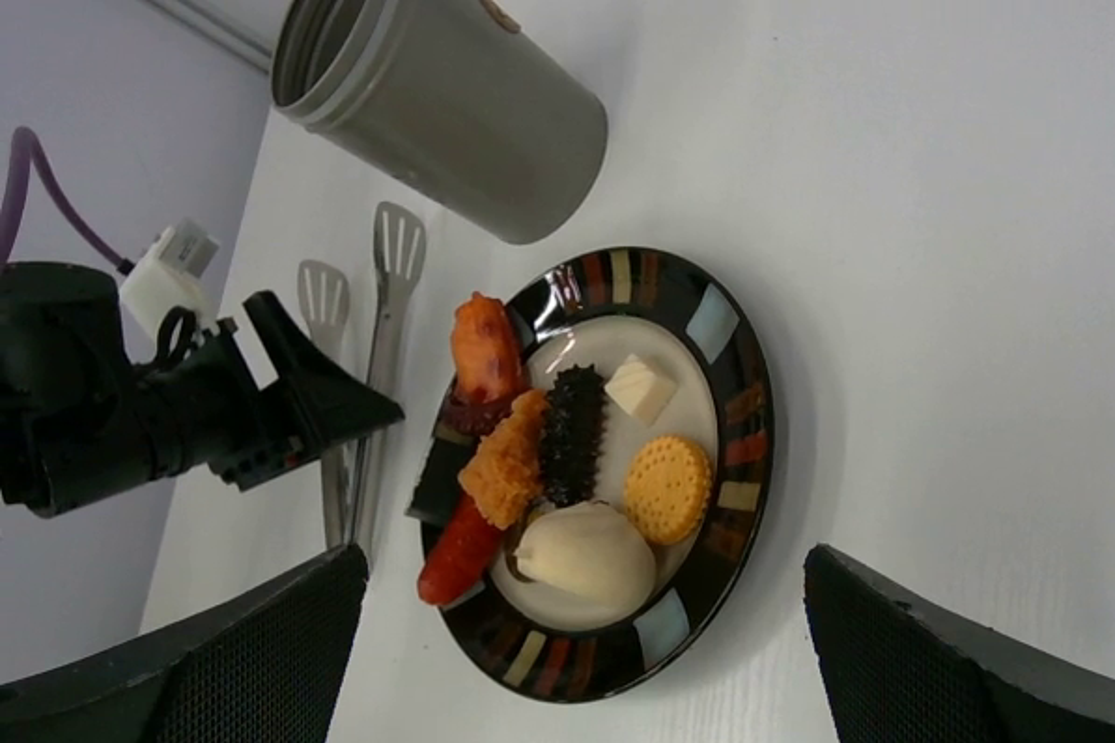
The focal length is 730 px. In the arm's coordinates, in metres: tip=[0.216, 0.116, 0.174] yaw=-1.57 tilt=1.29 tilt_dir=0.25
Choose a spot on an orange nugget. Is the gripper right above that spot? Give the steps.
Orange nugget: at (499, 476)
Spot straight below the gripper: (876, 621)
Error right in the picture ≈ -0.152 m
Error up in the picture ≈ 0.073 m
Picture right, in the arm's axes = (cos(yaw), sin(yaw)) = (cos(-1.57), sin(-1.57)) = (0.001, -1.000)
Picture up, in the arm's axes = (-sin(yaw), cos(yaw)) = (1.000, 0.001)
Move = error right × picture right + error up × picture up = -0.152 × (0.001, -1.000) + 0.073 × (1.000, 0.001) = (0.073, 0.152) m
Goal = tip + move = (0.216, 0.116) + (0.073, 0.152) = (0.289, 0.268) m
Length of the move = √(0.073² + 0.152²) = 0.169 m
Lined up (within 0.02 m)? 0.169 ≥ 0.02, so no
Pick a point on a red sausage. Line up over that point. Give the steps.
Red sausage: at (467, 546)
Spot straight below the gripper: (876, 621)
Error right in the picture ≈ -0.191 m
Error up in the picture ≈ 0.047 m
Picture right, in the arm's axes = (cos(yaw), sin(yaw)) = (cos(-1.57), sin(-1.57)) = (0.001, -1.000)
Picture up, in the arm's axes = (-sin(yaw), cos(yaw)) = (1.000, 0.001)
Move = error right × picture right + error up × picture up = -0.191 × (0.001, -1.000) + 0.047 × (1.000, 0.001) = (0.047, 0.191) m
Goal = tip + move = (0.216, 0.116) + (0.047, 0.191) = (0.263, 0.307) m
Length of the move = √(0.047² + 0.191²) = 0.197 m
Lined up already (within 0.02 m)? 0.197 ≥ 0.02, so no
